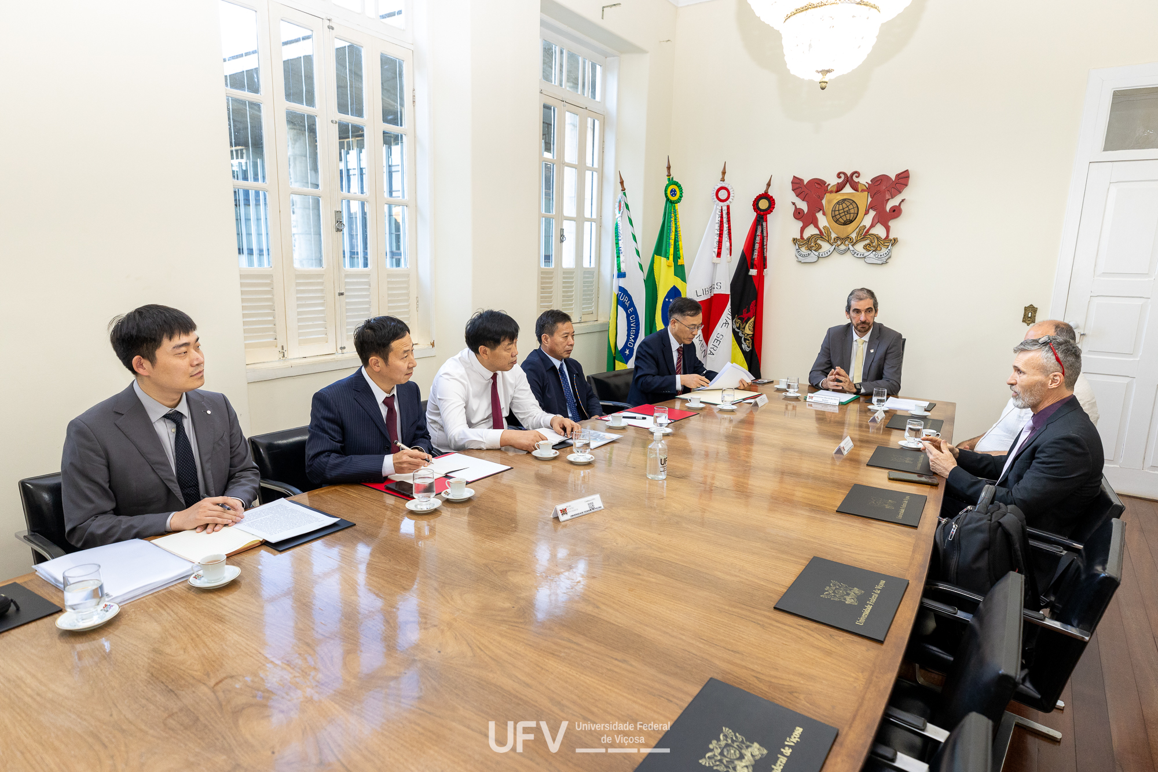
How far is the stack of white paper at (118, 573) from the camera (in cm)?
146.4
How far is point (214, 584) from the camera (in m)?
1.423
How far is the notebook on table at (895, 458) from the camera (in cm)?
257.0
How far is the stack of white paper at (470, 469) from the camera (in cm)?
230.1
